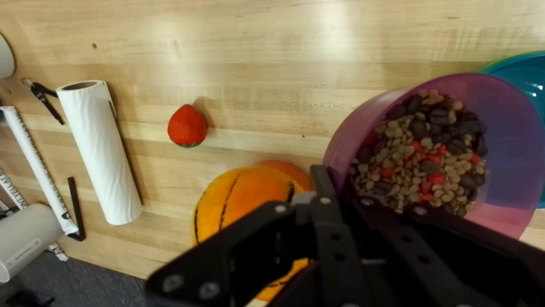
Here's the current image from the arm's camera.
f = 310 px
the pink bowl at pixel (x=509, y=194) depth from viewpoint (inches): 7
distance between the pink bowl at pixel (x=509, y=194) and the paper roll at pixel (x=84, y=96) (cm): 43
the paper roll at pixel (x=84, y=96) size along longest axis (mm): 208
